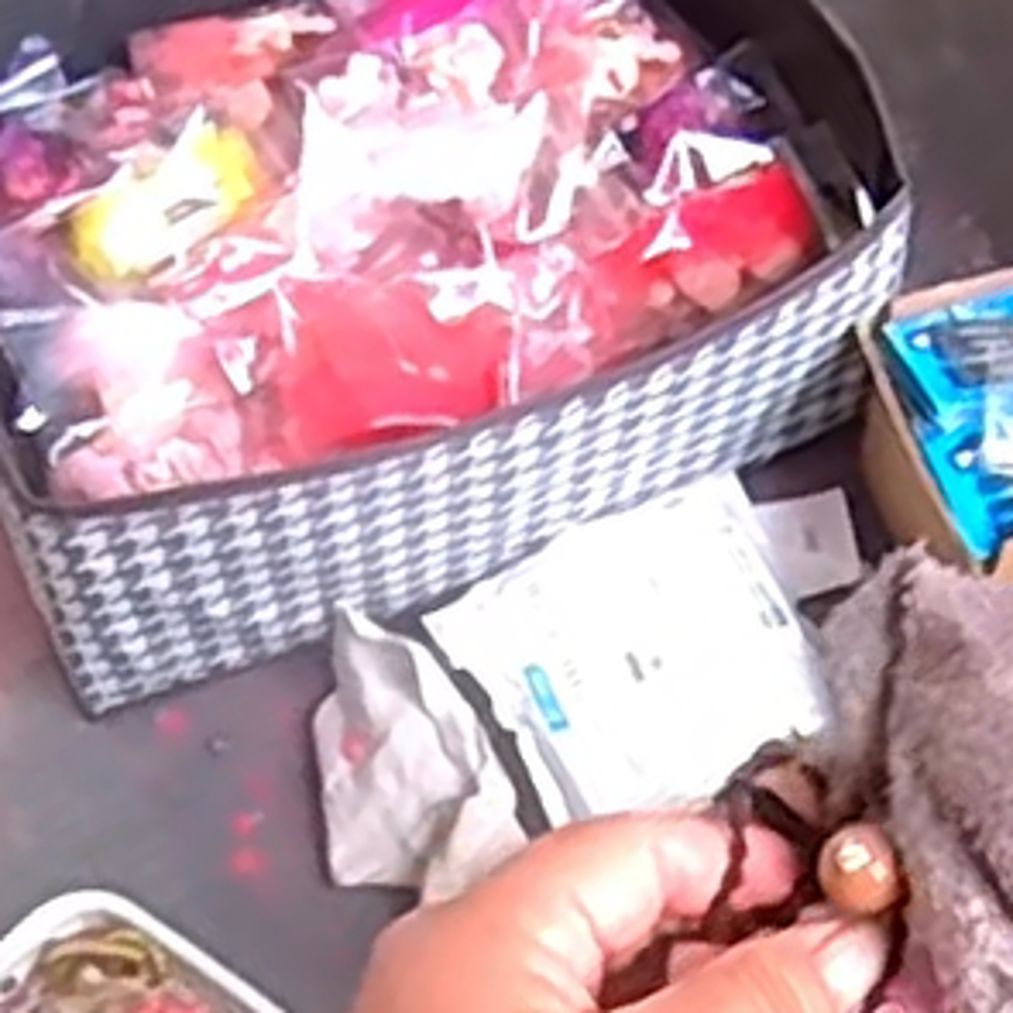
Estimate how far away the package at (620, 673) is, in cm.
90.4
